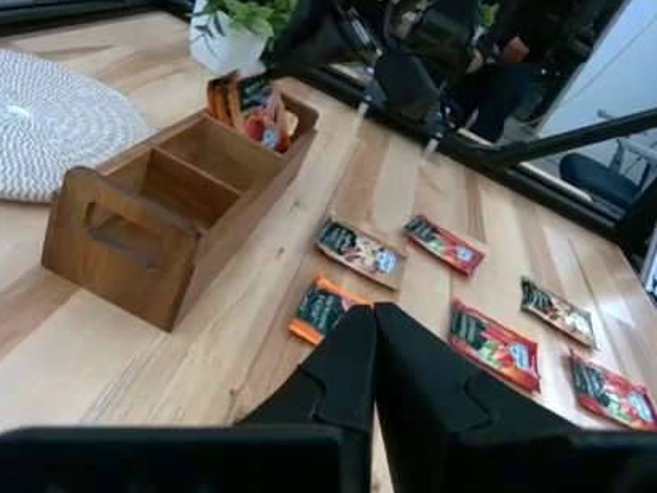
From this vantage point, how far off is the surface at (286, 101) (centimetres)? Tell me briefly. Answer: The surface at (286, 101) has a depth from the camera of 43.6 centimeters.
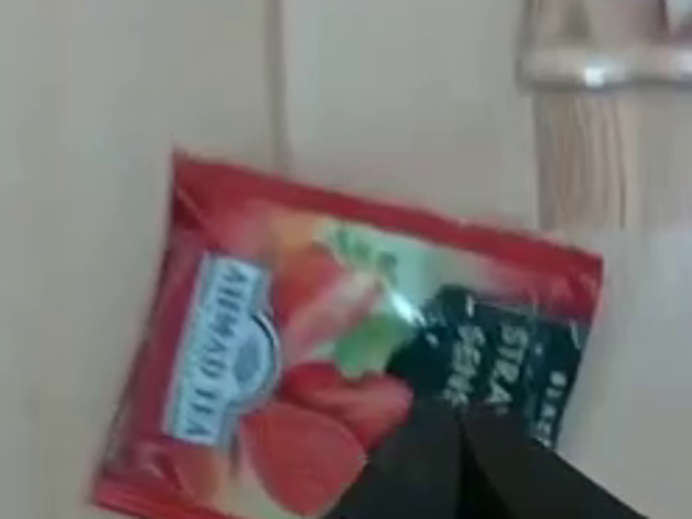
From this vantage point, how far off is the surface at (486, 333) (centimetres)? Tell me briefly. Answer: The surface at (486, 333) has a depth from the camera of 15.2 centimeters.
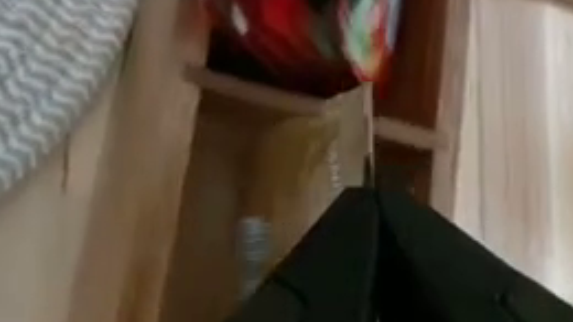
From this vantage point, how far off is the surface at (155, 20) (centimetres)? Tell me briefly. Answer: The surface at (155, 20) has a depth from the camera of 18.3 centimeters.
